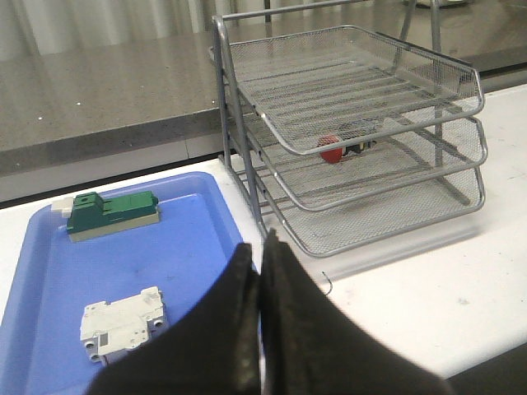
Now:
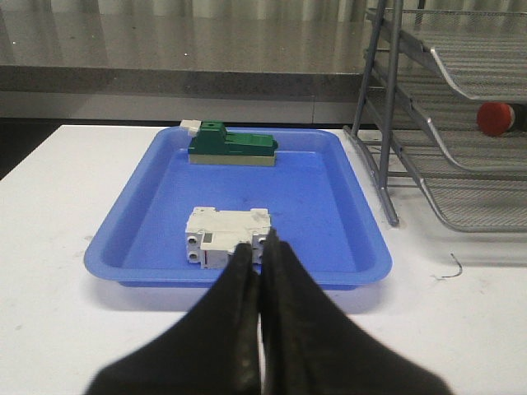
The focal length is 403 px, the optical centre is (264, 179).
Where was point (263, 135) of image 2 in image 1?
[141, 193]
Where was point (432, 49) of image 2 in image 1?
[263, 114]
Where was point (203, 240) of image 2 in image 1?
[100, 343]
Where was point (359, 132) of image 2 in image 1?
[233, 158]
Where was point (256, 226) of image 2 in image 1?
[149, 310]
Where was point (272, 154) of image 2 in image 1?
[154, 211]
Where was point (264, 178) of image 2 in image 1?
[152, 237]
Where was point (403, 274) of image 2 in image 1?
hidden
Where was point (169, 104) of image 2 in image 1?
[35, 177]
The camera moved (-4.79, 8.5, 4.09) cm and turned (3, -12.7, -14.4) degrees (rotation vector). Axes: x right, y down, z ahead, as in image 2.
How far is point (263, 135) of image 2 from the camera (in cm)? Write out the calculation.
Same point in image 1: (141, 193)
Lens distortion: small
With the camera's turn undone = (141, 193) rotated by (-3, 12.7, 14.4) degrees = (231, 194)
Shift in y = 194 - 135 = 59 px
Pixels from centre = 194 - 179 = 15 px
Depth = (focal length · move down - pixels from centre · move ahead) / shift = (403 · 8.5 - 15 · 4.09) / 59 = (3425.5 - 61.35) / 59 = 3364.15 / 59 = 57.0 cm
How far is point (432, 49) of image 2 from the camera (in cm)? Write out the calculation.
Same point in image 1: (263, 114)
Lens distortion: small
With the camera's turn undone = (263, 114) rotated by (-3, 12.7, 14.4) degrees = (367, 147)
Shift in y = 147 - 49 = 98 px
Pixels from centre = 147 - 179 = -32 px
Depth = (focal length · move down - pixels from centre · move ahead) / shift = (403 · 8.5 - (-32) · 4.09) / 98 = (3425.5 - (-130.88)) / 98 = 3556.38 / 98 = 36.3 cm
